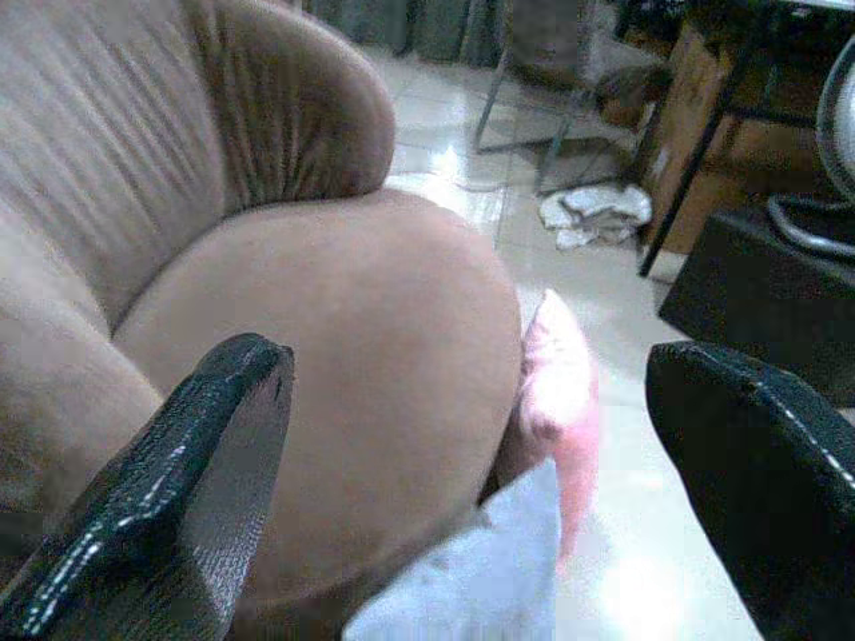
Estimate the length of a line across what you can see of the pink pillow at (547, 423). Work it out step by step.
True size ≈ 11.1 cm
Endpoints: (512, 416), (599, 435)
Size in the image = √((599 - 512)² + (435 - 416)²) = 89 px
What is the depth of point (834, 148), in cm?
99.8
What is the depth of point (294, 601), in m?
0.451
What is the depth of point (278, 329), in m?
0.628
